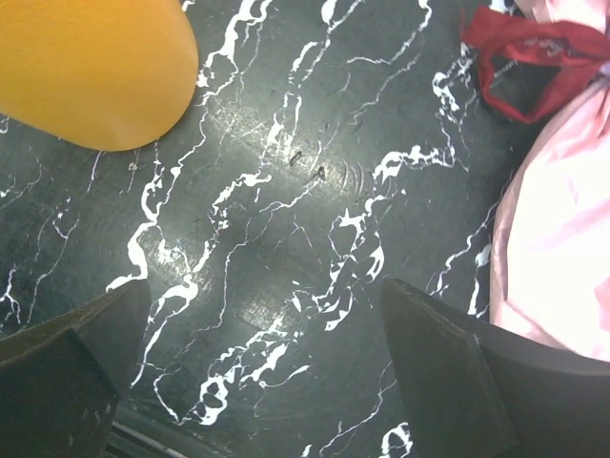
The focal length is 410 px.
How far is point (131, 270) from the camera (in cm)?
31.7
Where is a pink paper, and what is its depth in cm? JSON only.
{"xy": [581, 261], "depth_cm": 29.3}
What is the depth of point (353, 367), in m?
0.333
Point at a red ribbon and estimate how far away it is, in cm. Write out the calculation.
Pixel: (567, 45)
Edges: (534, 121), (551, 23)
Apparent size = sqrt((551 - 534)^2 + (121 - 23)^2) = 99 px
Physical size ≈ 6.4 cm
Distance = focal length * physical size / apparent size = 410 * 6.4 / 99 = 26.5 cm
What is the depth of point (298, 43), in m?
0.304
